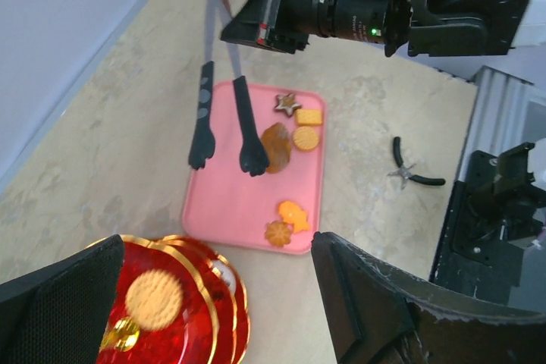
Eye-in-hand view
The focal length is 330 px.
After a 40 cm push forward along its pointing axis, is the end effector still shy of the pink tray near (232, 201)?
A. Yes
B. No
B

